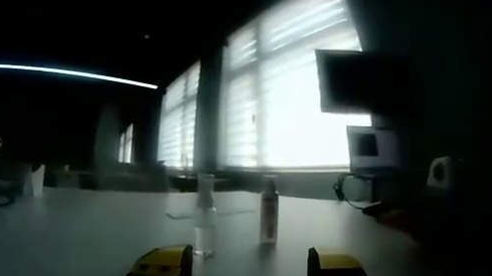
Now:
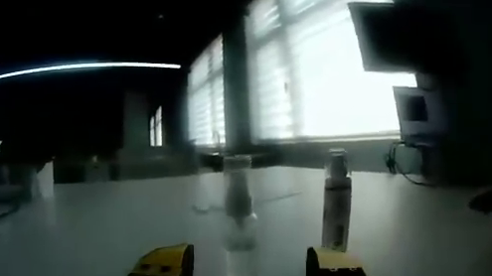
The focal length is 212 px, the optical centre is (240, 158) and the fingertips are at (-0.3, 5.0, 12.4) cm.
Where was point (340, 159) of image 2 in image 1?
[271, 183]
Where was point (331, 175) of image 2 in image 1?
[265, 191]
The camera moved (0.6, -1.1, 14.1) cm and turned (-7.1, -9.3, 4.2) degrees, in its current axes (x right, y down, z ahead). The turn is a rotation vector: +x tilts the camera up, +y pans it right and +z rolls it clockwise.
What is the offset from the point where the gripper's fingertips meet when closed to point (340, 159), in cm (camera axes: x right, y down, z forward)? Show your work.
Match in image 1: (271, 183)
Lens distortion: too large to triangulate
Depth by eye ≈ 20.5 cm
Right of the camera ≈ 10.5 cm
Down from the camera ≈ 0.0 cm
From the fingertips = (right, down, depth) - fingertips = (10.5, 0.0, 20.5) - (-0.3, 5.0, 12.4) = (10.8, -5.0, 8.1) cm
Is that point where the fingertips would close? no
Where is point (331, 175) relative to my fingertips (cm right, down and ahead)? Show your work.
Match in image 1: (265, 191)
Lens distortion: too large to triangulate
Depth by eye ≈ 20.8 cm
Right of the camera ≈ 9.6 cm
Down from the camera ≈ 1.7 cm
From the fingertips = (right, down, depth) - fingertips = (9.6, 1.7, 20.8) - (-0.3, 5.0, 12.4) = (9.9, -3.3, 8.4) cm
Is that point where the fingertips would close? no
